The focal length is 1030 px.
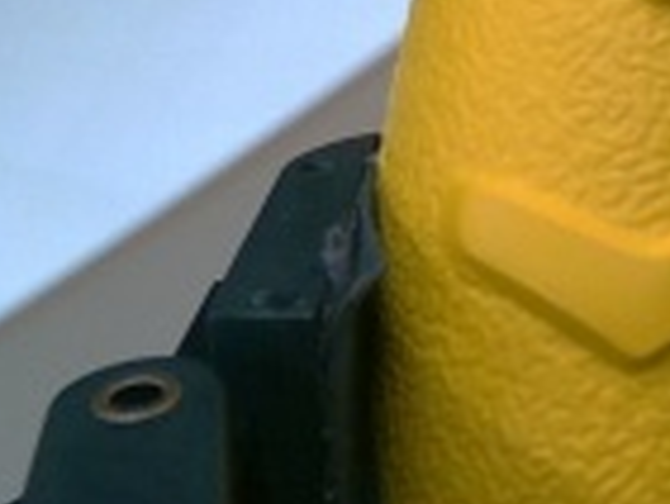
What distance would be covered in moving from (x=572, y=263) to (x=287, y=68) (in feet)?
1.137

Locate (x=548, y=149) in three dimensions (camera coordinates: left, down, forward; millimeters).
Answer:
(-16, -8, 76)

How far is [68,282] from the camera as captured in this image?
0.729 feet

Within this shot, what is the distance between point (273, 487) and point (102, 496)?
17 mm

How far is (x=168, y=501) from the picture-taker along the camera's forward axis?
0.066 metres

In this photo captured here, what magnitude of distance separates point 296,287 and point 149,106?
0.333 m

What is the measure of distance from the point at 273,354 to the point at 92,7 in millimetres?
322

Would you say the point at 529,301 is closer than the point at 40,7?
Yes

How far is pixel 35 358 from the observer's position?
0.229 meters

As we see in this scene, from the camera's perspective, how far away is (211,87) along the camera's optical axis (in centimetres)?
40.5

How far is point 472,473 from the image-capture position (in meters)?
0.079

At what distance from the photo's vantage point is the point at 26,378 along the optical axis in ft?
0.759

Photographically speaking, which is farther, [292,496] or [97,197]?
[97,197]

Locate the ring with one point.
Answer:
(662, 68)

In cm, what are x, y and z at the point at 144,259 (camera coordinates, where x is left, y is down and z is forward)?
(3.9, 0.1, 22.8)

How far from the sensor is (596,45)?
0.246 ft

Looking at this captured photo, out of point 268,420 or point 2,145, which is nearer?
point 268,420

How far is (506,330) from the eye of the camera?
0.253ft
